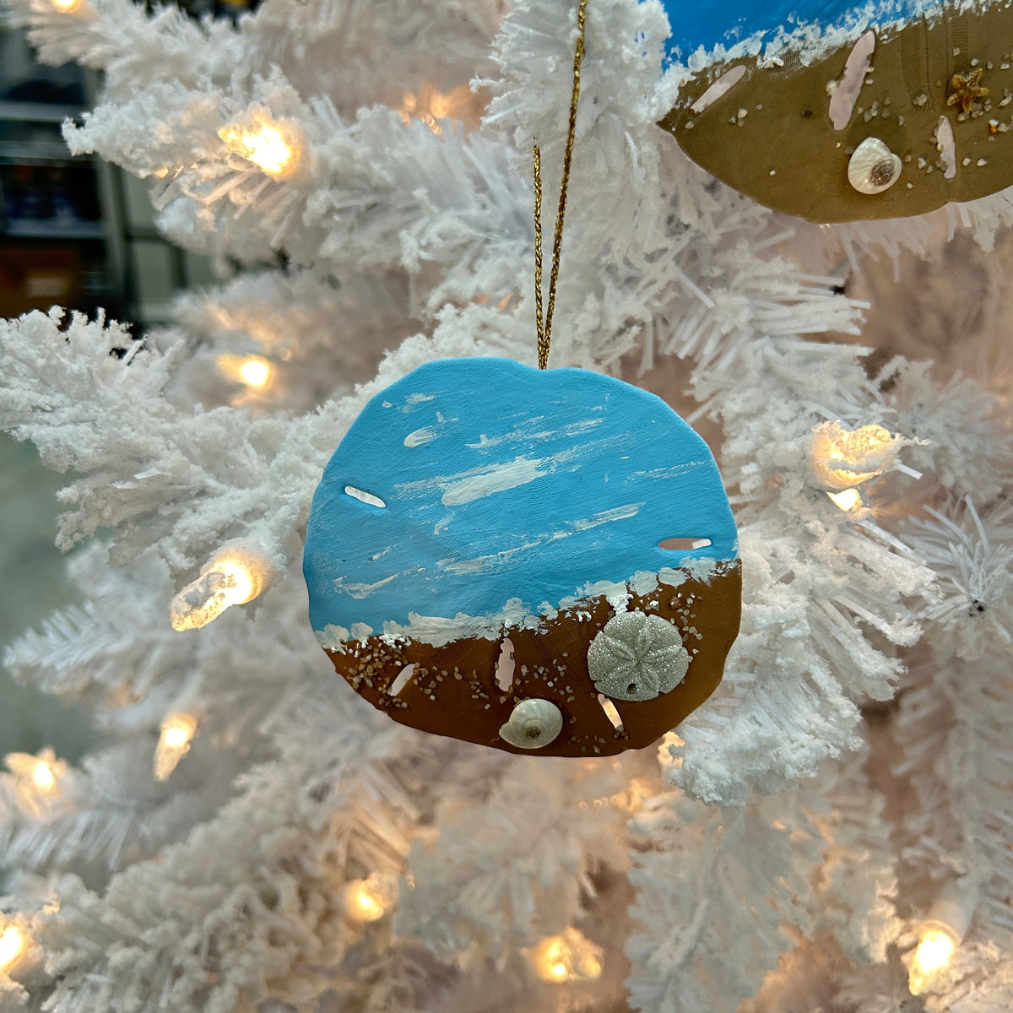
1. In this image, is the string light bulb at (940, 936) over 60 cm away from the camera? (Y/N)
N.
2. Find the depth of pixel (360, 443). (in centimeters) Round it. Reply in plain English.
Along the camera's viewing axis, pixel (360, 443) is 19 cm out.
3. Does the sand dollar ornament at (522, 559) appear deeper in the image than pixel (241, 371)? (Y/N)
N.
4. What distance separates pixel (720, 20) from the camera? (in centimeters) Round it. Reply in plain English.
Relative to the camera, pixel (720, 20) sits at a depth of 19 cm.
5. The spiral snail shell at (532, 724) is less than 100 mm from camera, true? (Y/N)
N.
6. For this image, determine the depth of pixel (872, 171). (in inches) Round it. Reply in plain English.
From where the picture was taken, pixel (872, 171) is about 8 in away.
